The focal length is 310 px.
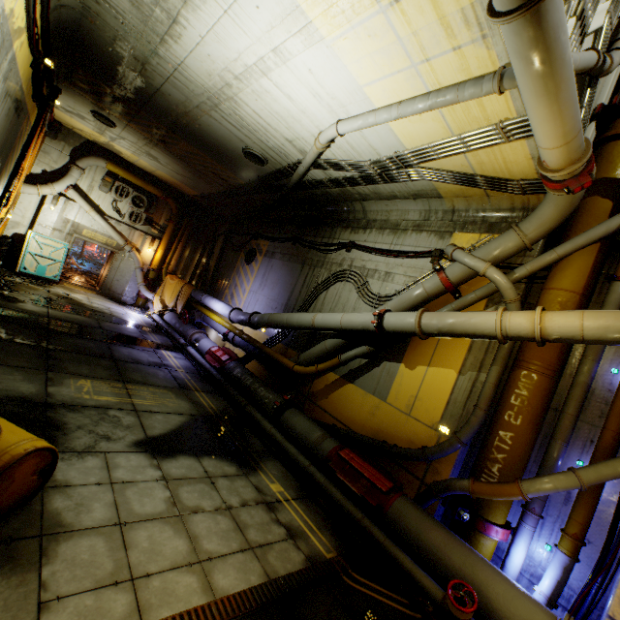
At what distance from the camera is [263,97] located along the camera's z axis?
6.66 meters

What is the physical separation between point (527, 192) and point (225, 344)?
1161 centimetres

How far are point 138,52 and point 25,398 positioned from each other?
749 cm

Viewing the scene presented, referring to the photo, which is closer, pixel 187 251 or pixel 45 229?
pixel 45 229

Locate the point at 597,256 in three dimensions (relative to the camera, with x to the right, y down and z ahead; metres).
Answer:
(5.05, -0.94, 5.45)

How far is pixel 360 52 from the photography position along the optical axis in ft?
15.4

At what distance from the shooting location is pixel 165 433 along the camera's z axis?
6051 millimetres

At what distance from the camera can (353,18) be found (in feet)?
13.9

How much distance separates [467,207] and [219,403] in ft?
26.8

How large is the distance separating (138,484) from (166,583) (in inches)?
62.1

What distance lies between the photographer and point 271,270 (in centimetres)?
1280

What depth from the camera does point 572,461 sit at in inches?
209

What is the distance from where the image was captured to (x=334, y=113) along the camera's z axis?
6258 mm

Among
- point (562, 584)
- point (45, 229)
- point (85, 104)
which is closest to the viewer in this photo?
point (562, 584)

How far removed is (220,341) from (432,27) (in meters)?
12.5

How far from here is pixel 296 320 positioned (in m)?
8.84

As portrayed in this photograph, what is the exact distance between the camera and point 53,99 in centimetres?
1054

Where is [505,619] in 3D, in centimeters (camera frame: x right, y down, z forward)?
(255, 404, 405)

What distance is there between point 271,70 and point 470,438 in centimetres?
788

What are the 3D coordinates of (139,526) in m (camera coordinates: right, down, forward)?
(-2.09, 2.65, 3.79)

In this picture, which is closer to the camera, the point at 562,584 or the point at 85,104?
the point at 562,584

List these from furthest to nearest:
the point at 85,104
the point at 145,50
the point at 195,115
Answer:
the point at 85,104 → the point at 195,115 → the point at 145,50

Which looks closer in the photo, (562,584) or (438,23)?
(438,23)
